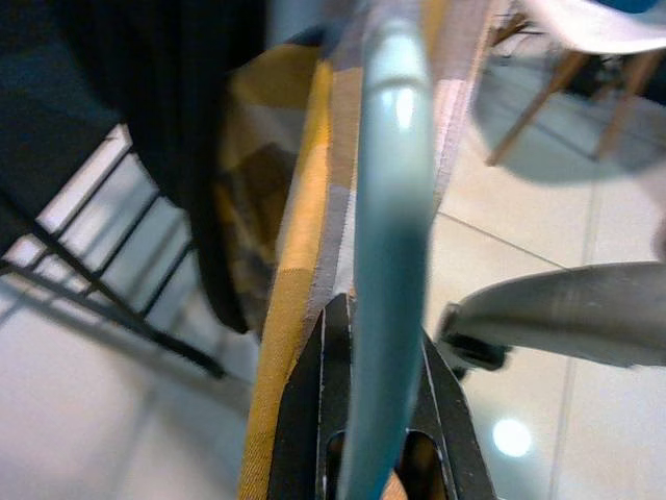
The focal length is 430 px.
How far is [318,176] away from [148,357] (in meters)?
0.830

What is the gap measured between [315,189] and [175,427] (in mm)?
823

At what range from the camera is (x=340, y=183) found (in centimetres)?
11.0

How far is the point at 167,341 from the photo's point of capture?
0.771 m

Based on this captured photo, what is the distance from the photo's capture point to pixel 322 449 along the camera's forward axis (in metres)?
0.063

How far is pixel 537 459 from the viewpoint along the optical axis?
33.59 inches

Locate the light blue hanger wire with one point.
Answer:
(390, 261)

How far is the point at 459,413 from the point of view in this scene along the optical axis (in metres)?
0.069

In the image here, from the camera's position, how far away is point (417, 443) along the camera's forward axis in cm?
6.6

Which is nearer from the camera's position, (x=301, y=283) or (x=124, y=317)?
(x=301, y=283)

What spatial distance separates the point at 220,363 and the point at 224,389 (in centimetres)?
5.1

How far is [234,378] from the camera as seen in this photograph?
83.8 centimetres

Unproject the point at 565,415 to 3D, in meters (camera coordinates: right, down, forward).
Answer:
(0.514, 0.367, 0.903)

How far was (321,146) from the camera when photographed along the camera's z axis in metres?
0.115

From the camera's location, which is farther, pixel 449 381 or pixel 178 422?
pixel 178 422

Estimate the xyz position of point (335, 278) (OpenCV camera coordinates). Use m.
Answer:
(0.001, 0.008, 0.101)

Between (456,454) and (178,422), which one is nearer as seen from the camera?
(456,454)

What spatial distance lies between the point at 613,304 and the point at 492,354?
0.208 meters
